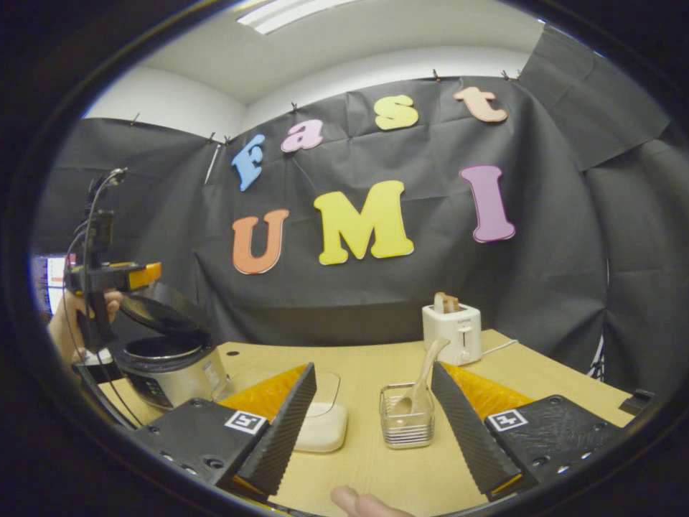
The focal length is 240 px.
> Which is closest to the camera between the spot at pixel <306, 253> and the rice container near <321, 423>?
Options: the spot at pixel <306, 253> | the rice container near <321, 423>
the rice container near <321, 423>
> Quick check: how far is the rice container near <321, 423> from the spot at pixel <306, 253>?
Options: 71.8 cm | 107.5 cm
71.8 cm
> Estimate the distance between the camera and the spot at pixel <515, 217>.
Options: 127.9 cm | 564.2 cm | 268.6 cm | 60.9 cm
60.9 cm
> How much distance lies between the spot at pixel <514, 189> and the spot at pixel <515, 217>, point to point?
Options: 7.3 cm | 12.2 cm
12.2 cm
> Estimate depth: the spot at pixel <306, 209>.
Options: 302.1 cm | 94.6 cm | 169.1 cm
94.6 cm
> i need the depth for the spot at pixel <548, 317>
Options: 162.8 cm | 53.4 cm | 30.6 cm | 93.3 cm
53.4 cm
